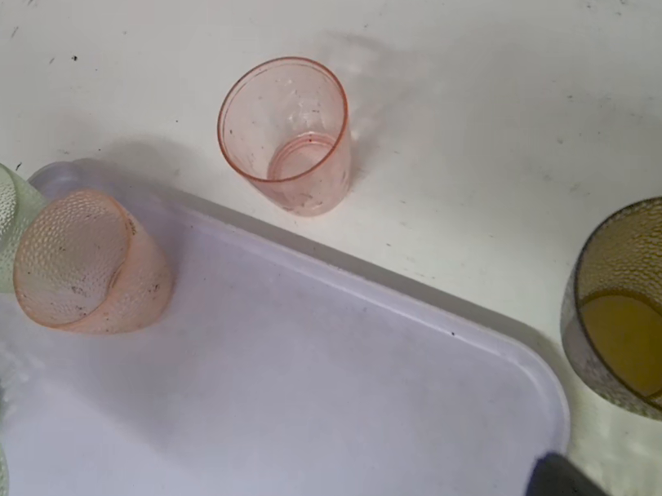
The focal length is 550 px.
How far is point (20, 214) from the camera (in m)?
0.329
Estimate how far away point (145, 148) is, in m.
0.419
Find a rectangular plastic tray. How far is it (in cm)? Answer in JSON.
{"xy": [272, 462], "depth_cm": 30.4}
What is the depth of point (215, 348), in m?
0.340
